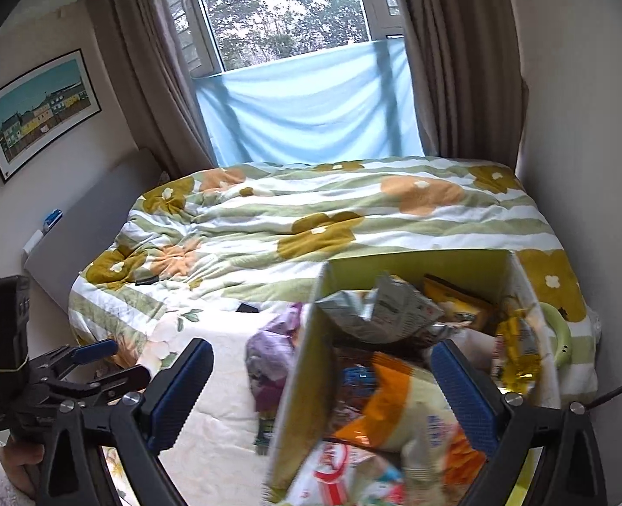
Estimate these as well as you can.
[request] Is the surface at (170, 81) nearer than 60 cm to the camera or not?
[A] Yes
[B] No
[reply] [B]
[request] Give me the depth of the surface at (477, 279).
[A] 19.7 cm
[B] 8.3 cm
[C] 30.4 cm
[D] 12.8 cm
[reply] [C]
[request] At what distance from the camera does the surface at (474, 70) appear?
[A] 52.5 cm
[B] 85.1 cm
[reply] [B]
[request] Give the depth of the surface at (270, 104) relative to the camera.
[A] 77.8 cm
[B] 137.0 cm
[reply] [B]
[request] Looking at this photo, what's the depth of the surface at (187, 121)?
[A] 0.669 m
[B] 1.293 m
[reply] [B]
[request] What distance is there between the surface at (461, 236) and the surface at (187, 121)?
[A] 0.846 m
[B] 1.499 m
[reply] [B]
